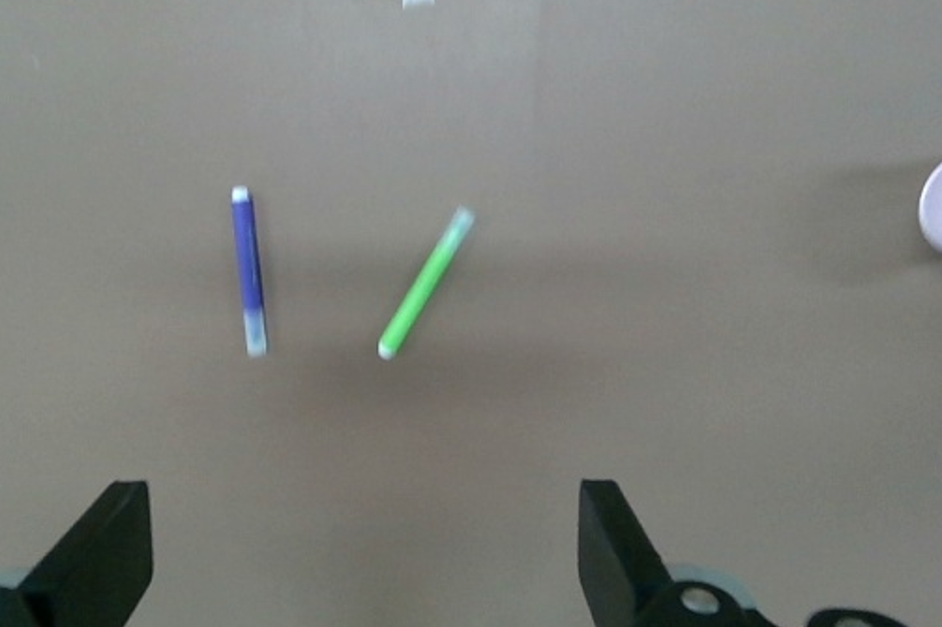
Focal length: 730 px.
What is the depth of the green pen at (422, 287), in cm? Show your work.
Real size ≈ 13.6 cm
Edges: (382, 355), (468, 211)
Apparent size = sqrt((468 - 382)^2 + (355 - 211)^2) = 168 px
Distance = focal length * real size / apparent size = 730 * 13.6 / 168 = 59.1 cm
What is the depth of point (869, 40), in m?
0.530
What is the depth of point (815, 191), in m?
0.551
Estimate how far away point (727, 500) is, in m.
0.599
